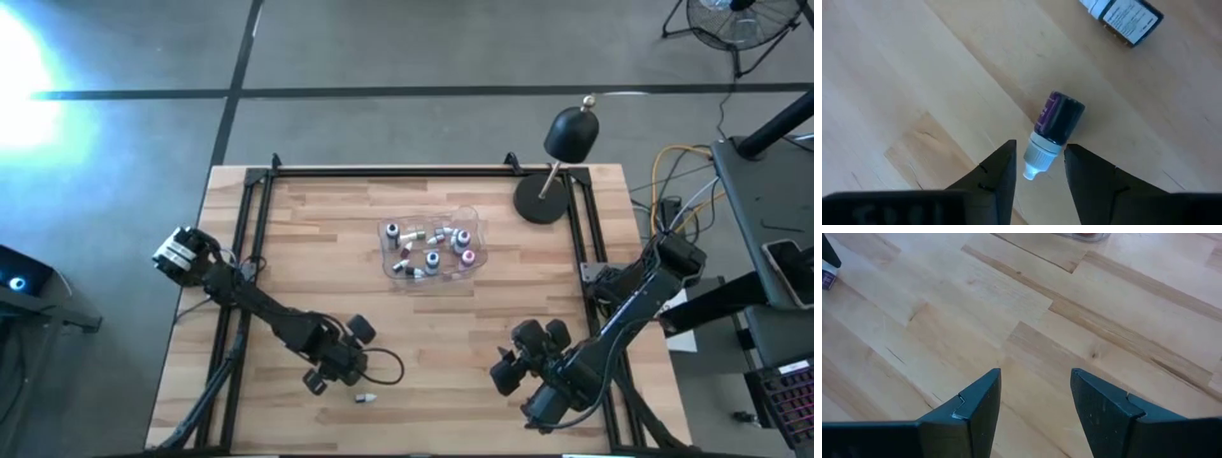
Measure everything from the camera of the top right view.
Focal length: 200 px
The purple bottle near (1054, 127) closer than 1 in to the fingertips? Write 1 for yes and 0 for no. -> 1
